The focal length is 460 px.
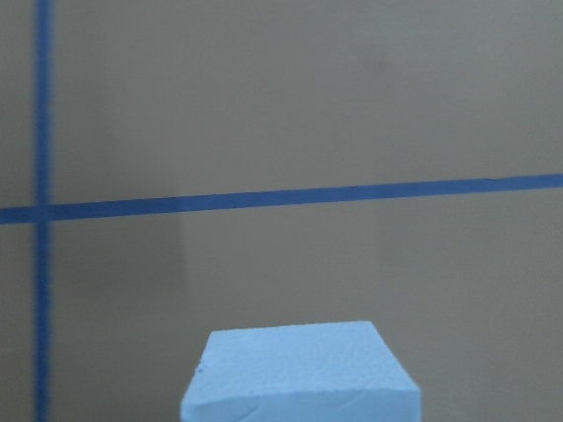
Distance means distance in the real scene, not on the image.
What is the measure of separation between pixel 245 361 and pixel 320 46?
0.774 feet

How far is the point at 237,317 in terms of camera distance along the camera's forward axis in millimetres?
296

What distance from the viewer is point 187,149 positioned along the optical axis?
0.295 m

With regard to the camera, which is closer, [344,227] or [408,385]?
[408,385]

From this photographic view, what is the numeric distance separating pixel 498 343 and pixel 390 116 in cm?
17.4

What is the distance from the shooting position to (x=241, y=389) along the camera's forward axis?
0.410 ft

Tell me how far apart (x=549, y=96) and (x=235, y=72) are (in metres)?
0.230

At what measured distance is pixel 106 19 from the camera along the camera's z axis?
0.952ft

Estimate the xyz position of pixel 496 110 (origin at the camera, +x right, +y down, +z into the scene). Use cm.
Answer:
(15.4, -7.2, 33.1)

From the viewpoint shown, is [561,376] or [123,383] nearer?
[123,383]

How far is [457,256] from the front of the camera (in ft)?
1.051

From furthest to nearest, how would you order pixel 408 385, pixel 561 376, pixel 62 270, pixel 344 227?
pixel 561 376, pixel 344 227, pixel 62 270, pixel 408 385

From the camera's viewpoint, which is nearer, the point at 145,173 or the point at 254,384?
the point at 254,384

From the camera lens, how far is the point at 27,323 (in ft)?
0.899

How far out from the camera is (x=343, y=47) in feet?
1.032

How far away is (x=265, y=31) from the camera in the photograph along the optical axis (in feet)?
1.005

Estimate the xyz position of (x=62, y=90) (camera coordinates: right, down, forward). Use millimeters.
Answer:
(-138, -76, 284)

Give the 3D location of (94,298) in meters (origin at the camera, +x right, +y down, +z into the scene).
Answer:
(-0.116, 0.054, 0.281)

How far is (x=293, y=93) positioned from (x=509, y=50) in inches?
6.46

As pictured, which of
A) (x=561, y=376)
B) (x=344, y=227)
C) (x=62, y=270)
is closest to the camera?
(x=62, y=270)

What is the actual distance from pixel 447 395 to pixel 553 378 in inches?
3.21

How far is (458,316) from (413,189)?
93 mm

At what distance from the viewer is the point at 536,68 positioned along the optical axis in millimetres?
338
